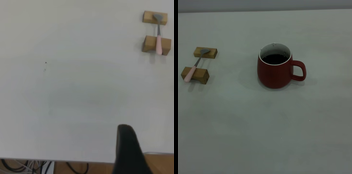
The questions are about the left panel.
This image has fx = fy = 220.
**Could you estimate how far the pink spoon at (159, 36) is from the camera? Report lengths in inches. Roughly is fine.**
22 inches

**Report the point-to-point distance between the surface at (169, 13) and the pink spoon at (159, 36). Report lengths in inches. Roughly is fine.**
5 inches

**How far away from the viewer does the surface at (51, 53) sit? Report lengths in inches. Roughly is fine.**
23 inches

